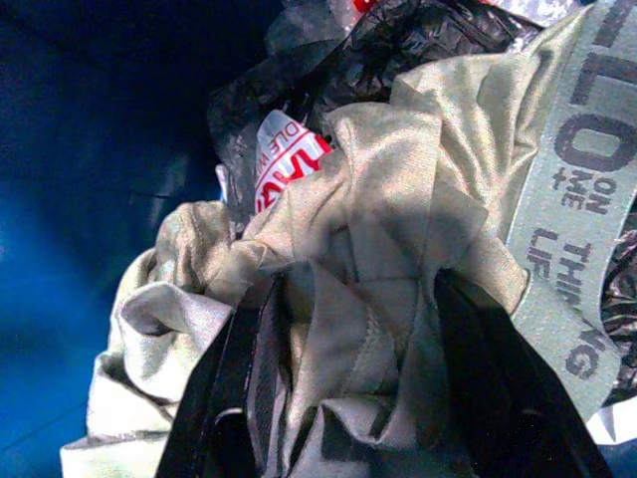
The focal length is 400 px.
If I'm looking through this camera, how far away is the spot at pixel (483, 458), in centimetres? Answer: 7.8 cm.
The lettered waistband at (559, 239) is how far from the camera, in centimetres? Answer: 11.5 cm.
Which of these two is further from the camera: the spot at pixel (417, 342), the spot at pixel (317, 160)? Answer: The spot at pixel (317, 160).
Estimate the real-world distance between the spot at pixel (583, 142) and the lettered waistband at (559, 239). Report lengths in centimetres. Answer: 3.0 cm.
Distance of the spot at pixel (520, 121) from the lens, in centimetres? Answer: 12.1 cm.
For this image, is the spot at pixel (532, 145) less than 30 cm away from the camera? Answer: Yes.
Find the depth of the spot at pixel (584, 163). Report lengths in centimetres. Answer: 12.0 cm.
